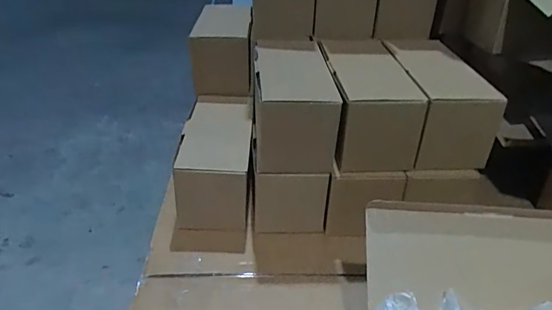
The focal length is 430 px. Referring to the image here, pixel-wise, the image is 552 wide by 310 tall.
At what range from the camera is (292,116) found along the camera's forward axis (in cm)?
51.4

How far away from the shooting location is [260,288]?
495 millimetres

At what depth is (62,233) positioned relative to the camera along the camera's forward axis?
5.363 ft

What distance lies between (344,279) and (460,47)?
447 mm

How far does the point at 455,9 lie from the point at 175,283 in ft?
1.957

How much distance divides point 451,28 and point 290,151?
14.14 inches

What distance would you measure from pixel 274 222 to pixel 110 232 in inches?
49.78

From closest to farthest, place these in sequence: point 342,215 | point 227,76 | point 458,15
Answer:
1. point 342,215
2. point 458,15
3. point 227,76

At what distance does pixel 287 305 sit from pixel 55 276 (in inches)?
50.30

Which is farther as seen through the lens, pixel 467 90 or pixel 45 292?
pixel 45 292

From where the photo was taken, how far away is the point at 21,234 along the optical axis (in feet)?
5.337

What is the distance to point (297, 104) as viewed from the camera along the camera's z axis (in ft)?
1.576

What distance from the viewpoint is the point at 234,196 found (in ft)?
1.781

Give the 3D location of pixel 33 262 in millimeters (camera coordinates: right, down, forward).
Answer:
(-849, 376, 1509)

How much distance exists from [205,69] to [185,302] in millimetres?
572

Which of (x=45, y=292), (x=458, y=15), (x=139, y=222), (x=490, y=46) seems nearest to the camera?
(x=490, y=46)

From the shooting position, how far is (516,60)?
62.4 centimetres

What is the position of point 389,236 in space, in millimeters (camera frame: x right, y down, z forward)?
(97, 70, 370)

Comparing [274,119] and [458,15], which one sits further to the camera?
[458,15]

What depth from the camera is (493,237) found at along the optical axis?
0.378 m

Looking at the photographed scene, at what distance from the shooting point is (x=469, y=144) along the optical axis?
51.3 cm

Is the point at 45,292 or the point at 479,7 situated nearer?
the point at 479,7

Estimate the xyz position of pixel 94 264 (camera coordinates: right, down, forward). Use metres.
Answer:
(-0.640, 0.386, 1.519)
